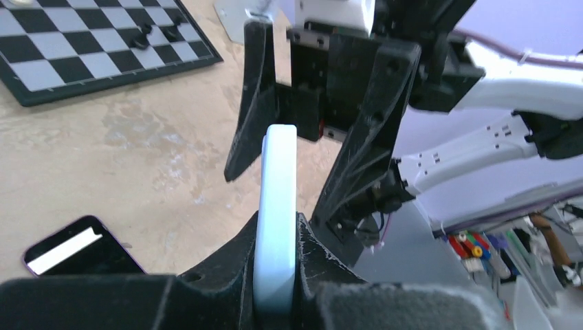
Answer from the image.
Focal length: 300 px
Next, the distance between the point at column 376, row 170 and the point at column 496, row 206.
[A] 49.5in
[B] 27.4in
B
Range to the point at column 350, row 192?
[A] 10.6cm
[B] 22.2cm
B
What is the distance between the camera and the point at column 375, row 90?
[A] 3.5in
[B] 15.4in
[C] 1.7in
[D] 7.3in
D
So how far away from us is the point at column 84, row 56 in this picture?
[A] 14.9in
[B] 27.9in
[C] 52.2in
A
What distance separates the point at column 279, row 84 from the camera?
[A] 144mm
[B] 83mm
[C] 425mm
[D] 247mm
D
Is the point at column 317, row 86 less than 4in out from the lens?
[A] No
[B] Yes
A
